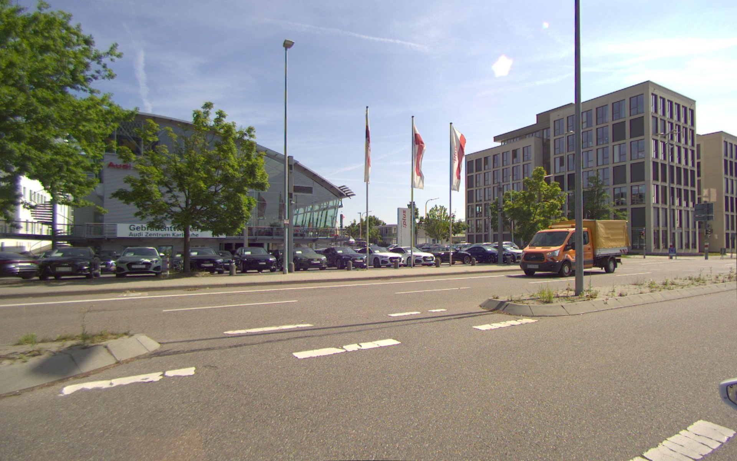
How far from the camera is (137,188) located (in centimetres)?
1687

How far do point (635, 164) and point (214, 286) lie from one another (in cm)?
6948

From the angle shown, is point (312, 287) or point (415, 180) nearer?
point (312, 287)

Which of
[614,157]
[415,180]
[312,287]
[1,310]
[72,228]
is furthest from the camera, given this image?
[614,157]

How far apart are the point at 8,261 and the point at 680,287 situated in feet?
86.4

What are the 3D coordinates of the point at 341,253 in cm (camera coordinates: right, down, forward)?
(-180, 116, 2246)

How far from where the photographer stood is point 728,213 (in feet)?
254

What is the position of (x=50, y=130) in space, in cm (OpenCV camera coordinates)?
(-1029, -318, 1212)

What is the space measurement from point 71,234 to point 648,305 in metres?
39.0

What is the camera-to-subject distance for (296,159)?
37.2m

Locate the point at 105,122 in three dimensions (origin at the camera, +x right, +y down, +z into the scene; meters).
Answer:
(-9.98, -3.99, 14.19)

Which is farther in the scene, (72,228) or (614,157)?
(614,157)

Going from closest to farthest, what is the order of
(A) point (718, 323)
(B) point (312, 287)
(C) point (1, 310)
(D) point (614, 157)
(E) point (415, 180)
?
1. (A) point (718, 323)
2. (C) point (1, 310)
3. (B) point (312, 287)
4. (E) point (415, 180)
5. (D) point (614, 157)

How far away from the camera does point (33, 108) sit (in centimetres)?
1157

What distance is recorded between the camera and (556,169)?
240 feet

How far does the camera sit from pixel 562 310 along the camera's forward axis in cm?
731

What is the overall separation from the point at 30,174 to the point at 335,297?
35.2 ft

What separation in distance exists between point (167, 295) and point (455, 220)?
51.0 metres

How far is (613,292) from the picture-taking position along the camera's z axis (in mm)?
8741

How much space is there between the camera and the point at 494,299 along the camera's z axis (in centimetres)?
782

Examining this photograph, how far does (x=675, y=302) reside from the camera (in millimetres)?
8476

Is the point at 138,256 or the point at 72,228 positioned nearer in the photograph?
the point at 138,256

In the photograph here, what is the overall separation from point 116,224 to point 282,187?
65.5 feet
